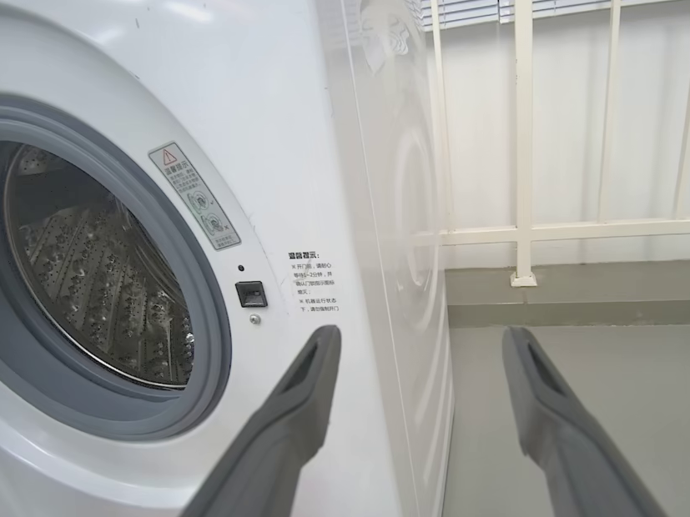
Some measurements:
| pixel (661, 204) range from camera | 1074 mm. |
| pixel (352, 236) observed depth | 283 mm. |
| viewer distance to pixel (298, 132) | 268 mm. |
